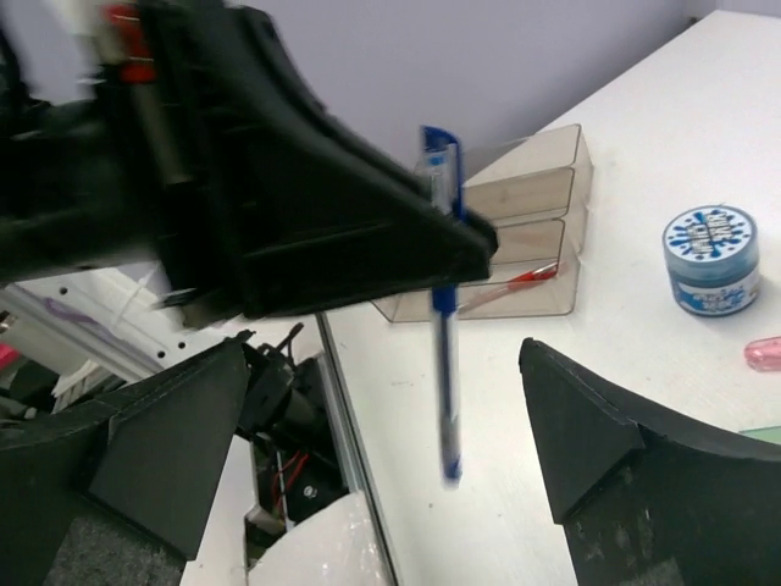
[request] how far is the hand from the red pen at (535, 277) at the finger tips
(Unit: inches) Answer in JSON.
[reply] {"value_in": 15.7}
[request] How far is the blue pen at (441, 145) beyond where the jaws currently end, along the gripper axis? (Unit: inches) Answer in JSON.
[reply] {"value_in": 2.3}
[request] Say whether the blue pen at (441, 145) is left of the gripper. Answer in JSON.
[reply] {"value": false}
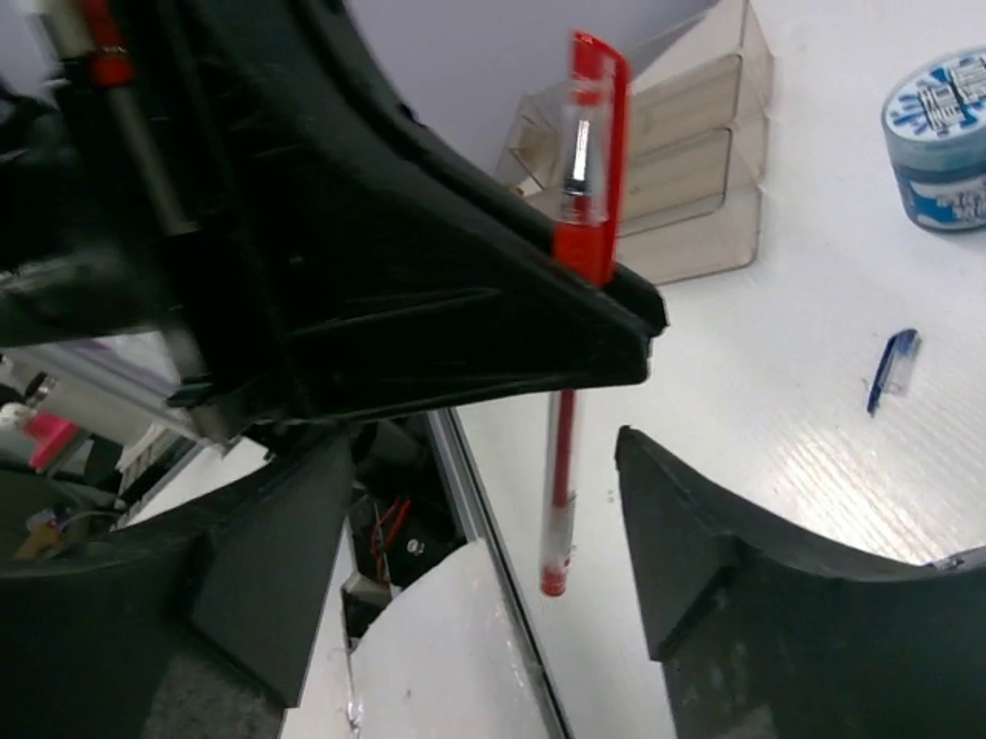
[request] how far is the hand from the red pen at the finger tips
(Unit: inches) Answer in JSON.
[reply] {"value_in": 2.9}
